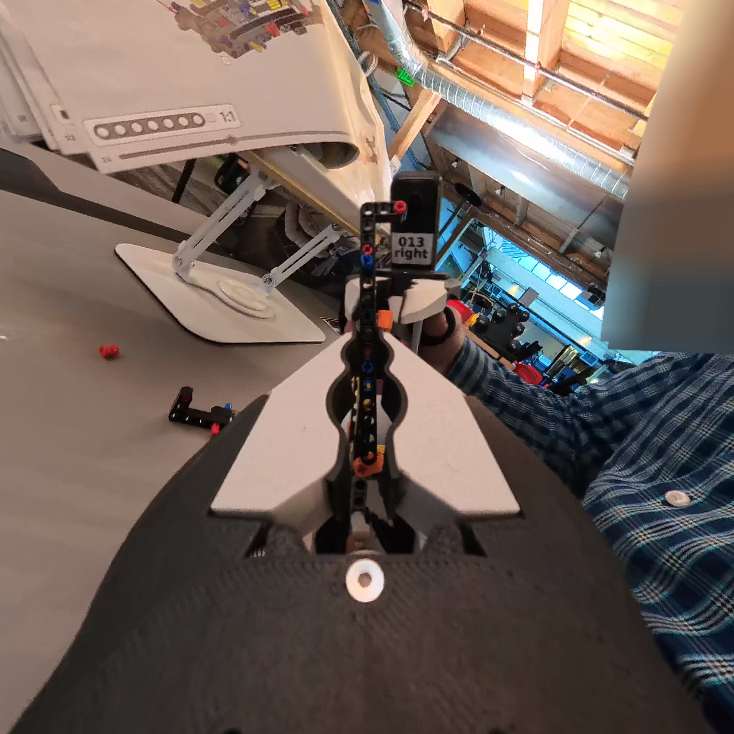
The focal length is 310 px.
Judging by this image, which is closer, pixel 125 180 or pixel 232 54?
pixel 232 54

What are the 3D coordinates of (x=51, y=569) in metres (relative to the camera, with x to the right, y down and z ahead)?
(-0.115, 0.074, 0.112)

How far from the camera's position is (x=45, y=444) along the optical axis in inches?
5.60

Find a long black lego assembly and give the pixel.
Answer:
(367, 285)

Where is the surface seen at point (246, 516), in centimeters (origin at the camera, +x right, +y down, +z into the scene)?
(-2.4, 3.0, 6.3)

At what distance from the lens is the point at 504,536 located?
59 millimetres

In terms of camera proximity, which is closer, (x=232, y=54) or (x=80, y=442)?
(x=80, y=442)

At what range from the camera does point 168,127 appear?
17.2 cm

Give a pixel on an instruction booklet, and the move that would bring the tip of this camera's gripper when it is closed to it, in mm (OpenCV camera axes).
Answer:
[178,78], offset (-107, -147, 23)

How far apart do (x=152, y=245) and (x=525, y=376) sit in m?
2.214

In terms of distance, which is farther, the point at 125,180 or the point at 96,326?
the point at 125,180

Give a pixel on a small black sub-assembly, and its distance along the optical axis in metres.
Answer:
(198, 412), 0.201 metres

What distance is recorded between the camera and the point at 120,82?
0.162 metres

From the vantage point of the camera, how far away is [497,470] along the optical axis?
0.235 ft

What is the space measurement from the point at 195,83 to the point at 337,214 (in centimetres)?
18.1

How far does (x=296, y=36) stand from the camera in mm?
214

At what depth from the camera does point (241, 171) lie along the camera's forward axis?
8.051ft

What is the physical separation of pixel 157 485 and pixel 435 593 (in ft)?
0.536

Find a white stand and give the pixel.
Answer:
(223, 301)

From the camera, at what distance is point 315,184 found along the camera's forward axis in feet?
0.935

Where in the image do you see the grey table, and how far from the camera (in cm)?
(59,436), 14.8 cm

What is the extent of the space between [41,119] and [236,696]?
0.243 meters
